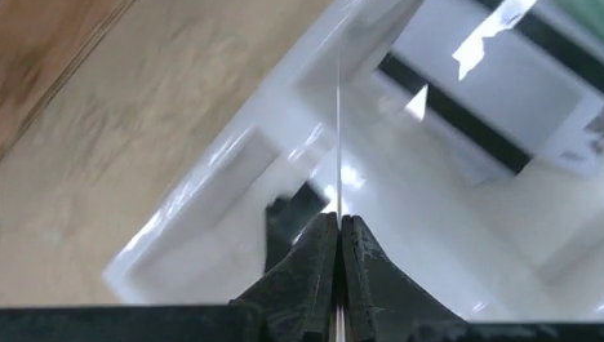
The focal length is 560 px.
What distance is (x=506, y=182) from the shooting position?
0.268m

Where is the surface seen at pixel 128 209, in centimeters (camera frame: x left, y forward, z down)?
(10.6, 35.7, 2.3)

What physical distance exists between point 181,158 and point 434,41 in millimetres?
163

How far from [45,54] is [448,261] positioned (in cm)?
26.7

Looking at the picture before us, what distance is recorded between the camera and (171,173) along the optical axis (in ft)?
1.120

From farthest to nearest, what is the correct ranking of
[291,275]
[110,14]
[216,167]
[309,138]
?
[110,14], [216,167], [309,138], [291,275]

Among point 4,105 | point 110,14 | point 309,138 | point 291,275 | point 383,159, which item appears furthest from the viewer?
point 4,105

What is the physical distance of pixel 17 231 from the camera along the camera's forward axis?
0.393 metres

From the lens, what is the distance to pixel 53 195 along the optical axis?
376 millimetres

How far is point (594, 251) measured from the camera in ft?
0.842

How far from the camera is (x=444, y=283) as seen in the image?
21.7 cm

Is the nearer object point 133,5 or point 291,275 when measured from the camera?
point 291,275

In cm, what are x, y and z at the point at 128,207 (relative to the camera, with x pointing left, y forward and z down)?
(10.6, 35.7, 2.2)

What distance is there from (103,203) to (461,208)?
0.221m

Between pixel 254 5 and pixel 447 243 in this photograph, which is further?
pixel 254 5

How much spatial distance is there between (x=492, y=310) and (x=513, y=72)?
10.9 cm

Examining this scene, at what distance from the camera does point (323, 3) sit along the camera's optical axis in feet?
0.942

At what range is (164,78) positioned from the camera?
0.330m

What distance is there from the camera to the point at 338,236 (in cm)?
12.3

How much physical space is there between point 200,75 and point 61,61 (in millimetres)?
89

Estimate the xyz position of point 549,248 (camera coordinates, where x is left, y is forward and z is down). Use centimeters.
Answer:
(-12.1, 26.8, 3.8)

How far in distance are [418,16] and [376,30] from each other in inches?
1.09
